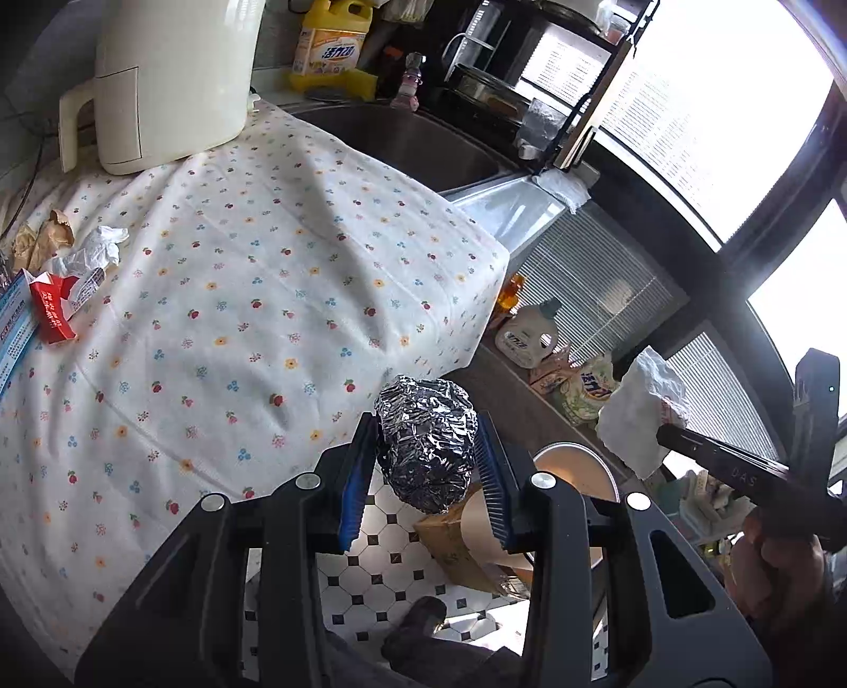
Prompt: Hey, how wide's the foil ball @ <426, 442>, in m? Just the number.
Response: 0.031

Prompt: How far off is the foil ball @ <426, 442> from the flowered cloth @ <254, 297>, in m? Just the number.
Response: 0.169

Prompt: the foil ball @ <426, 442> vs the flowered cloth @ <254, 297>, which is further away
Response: flowered cloth

